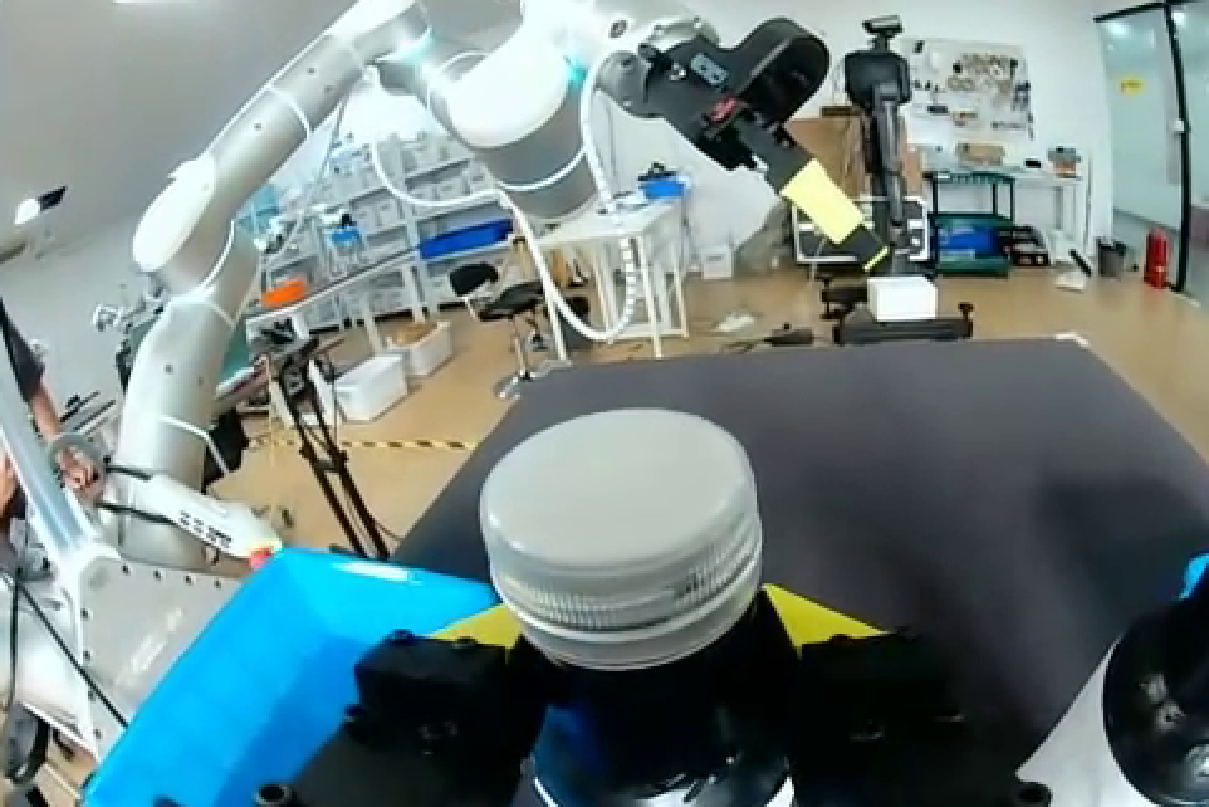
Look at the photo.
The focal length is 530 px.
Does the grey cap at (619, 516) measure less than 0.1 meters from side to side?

Yes.

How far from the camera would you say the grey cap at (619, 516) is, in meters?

0.077

